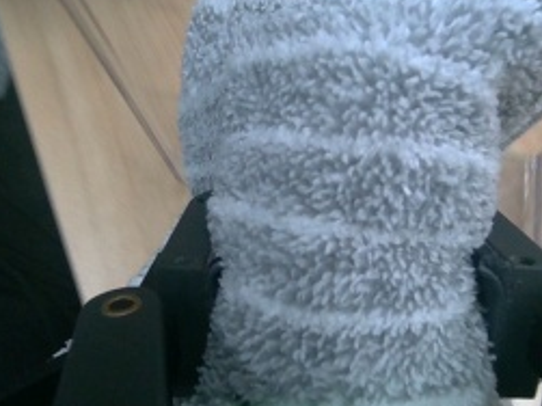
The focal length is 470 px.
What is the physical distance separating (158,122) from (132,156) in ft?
0.071

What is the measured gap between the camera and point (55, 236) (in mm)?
312

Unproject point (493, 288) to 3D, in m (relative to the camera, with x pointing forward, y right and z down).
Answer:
(0.070, 0.034, 0.013)

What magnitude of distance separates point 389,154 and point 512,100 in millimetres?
21

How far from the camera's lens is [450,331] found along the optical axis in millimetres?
68

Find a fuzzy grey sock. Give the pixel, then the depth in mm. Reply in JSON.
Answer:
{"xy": [344, 154], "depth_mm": 66}

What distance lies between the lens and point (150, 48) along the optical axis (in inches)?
9.90

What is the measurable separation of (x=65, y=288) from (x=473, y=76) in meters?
0.292

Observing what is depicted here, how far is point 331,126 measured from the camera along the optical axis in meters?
0.066

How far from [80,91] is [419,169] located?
0.222 m

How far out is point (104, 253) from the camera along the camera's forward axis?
0.213m

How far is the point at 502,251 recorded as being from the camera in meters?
0.071

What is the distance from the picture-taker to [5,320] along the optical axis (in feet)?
0.884

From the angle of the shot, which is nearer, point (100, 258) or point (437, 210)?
point (437, 210)

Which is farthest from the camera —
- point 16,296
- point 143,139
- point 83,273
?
point 16,296

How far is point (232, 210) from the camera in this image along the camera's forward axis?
0.251 feet

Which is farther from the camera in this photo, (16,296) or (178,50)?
(16,296)

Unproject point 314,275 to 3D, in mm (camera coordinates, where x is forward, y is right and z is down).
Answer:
(67, 6, 10)
